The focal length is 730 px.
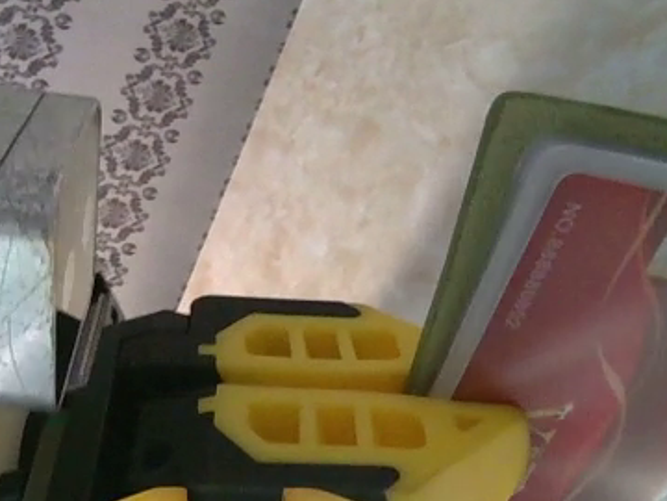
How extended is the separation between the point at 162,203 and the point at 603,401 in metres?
0.597

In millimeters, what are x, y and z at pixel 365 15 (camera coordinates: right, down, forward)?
(23, -179, 563)

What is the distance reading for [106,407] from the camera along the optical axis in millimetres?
139

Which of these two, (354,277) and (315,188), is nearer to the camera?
(354,277)

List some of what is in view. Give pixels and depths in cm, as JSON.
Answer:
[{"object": "red plastic credit card", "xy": [649, 351], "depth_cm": 14.7}]

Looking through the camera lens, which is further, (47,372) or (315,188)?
(315,188)

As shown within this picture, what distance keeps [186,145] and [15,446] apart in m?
0.581

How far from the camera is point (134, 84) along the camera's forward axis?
0.653 meters

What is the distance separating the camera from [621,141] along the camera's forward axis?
12.6 cm

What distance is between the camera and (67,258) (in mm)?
105

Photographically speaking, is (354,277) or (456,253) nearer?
(456,253)

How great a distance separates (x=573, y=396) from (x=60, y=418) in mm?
103

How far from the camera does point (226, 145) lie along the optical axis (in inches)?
28.32

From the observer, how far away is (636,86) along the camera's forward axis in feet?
1.219

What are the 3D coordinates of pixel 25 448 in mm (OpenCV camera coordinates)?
(-63, 40, 142)

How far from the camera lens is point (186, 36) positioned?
66.5 centimetres

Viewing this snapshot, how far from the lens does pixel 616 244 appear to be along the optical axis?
13.3cm

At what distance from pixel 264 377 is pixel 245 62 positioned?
1.947 feet
